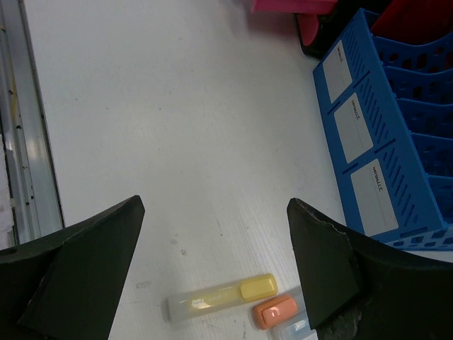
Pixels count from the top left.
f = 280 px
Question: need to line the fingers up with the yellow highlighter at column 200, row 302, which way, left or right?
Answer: left

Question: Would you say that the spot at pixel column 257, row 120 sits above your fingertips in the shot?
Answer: yes

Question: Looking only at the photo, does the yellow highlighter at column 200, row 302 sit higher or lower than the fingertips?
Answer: lower

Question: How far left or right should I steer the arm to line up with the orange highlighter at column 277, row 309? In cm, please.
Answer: right by 6cm

